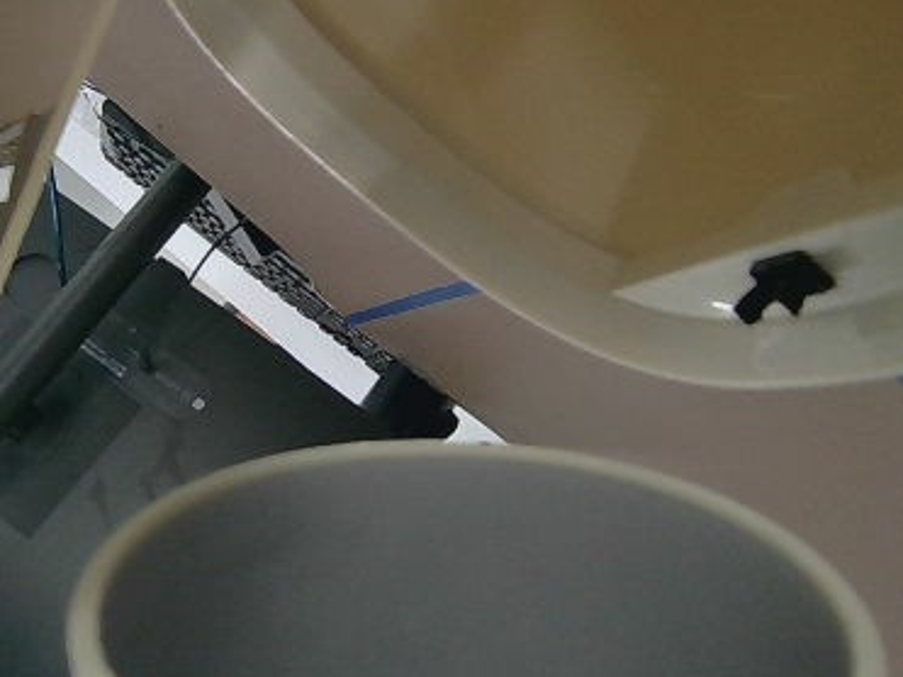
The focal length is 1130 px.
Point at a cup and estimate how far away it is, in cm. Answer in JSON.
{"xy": [363, 627], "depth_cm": 15.7}
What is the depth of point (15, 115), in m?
0.13
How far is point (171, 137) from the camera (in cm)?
71.9
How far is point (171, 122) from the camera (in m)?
0.70
